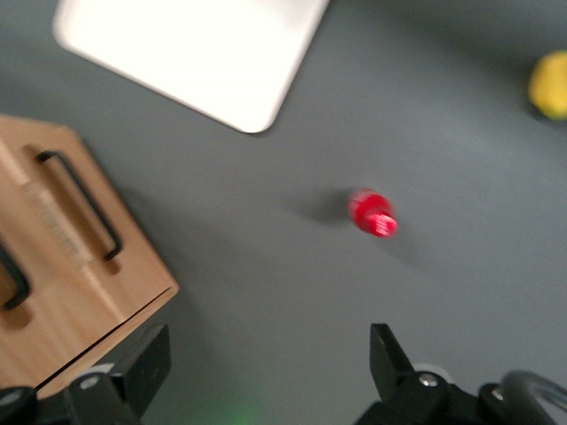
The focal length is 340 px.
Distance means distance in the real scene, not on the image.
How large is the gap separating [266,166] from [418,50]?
0.953ft

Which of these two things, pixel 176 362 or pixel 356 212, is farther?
pixel 176 362

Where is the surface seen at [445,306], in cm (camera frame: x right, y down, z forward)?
(26.3, 15.7, 56.6)

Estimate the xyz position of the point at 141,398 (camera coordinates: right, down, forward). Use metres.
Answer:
(-0.051, 0.065, 0.117)

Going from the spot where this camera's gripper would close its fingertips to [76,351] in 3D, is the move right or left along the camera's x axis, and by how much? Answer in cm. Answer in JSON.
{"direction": "left", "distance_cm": 21.7}

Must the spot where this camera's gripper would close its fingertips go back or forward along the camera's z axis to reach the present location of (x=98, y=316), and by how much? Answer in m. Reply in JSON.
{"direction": "forward", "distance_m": 0.260}

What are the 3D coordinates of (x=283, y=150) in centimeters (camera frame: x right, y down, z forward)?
(-0.7, -10.1, 55.1)

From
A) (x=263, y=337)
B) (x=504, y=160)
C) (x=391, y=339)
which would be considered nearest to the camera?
(x=391, y=339)

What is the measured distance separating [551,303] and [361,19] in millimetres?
542

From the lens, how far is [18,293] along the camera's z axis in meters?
0.321

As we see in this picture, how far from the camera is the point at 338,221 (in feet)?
1.839

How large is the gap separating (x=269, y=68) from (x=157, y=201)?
0.289m

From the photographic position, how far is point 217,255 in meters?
0.590

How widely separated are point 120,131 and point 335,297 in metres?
0.460

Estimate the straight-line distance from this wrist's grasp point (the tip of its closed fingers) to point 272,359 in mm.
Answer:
501

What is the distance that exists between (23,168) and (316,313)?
47.8 cm

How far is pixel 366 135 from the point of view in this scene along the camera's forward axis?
53.6 cm

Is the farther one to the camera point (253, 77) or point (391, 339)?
point (253, 77)

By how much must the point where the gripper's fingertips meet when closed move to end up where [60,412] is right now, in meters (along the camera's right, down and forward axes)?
(-0.052, 0.001, -0.063)

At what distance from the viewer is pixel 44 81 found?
568mm

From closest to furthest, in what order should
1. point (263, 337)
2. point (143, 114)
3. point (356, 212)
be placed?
point (356, 212) < point (143, 114) < point (263, 337)

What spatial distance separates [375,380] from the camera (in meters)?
0.130

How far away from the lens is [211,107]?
1.796ft

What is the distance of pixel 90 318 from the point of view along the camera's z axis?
40.4cm

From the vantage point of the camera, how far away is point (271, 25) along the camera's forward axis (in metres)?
0.521
